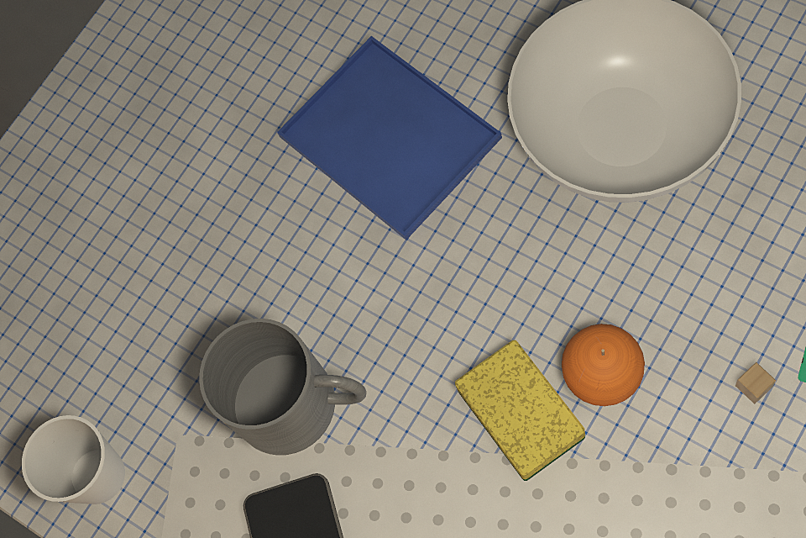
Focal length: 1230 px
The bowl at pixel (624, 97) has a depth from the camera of 113 cm.
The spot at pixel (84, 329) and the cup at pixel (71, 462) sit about 13 cm from each other.
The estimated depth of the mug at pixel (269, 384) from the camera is 108 cm.
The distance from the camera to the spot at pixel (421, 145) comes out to 114 cm.
